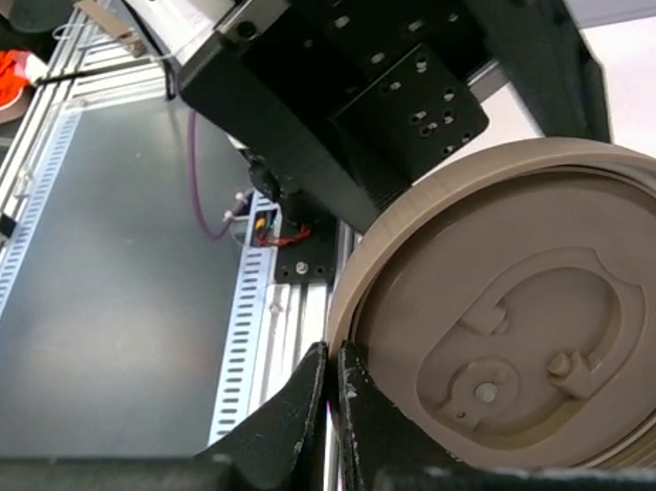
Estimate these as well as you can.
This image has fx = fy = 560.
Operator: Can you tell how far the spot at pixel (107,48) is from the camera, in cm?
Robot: ~99.9 cm.
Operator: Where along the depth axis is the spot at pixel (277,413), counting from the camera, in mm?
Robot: ~94 mm.
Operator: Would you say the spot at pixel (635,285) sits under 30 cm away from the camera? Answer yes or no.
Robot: Yes.
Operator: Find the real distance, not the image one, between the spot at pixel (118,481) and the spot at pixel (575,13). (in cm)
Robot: ~84.5 cm.
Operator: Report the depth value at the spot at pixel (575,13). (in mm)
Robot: ~737 mm.
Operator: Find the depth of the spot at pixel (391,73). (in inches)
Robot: ~7.2 in.
